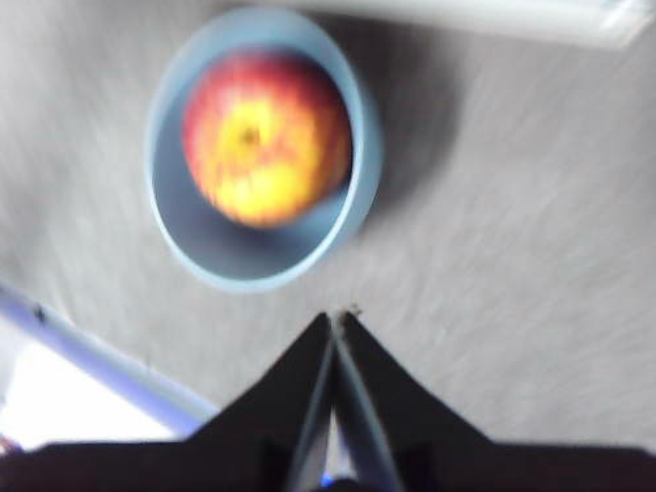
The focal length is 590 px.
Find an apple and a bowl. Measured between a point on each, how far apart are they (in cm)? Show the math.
Apple: pixel (265, 123), depth ≈ 25.0 cm
Bowl: pixel (232, 257), depth ≈ 28.8 cm
Offset across the image ≈ 6.3 cm
Depth offset = 28.8 - 25.0 = 3.8 cm
Straight-line distance = √(offset across the image² + depth offset²) = √(6.3² + 3.8²) = 7.4 cm
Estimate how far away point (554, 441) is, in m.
0.243
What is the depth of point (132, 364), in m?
0.377
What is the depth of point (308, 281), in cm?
30.8
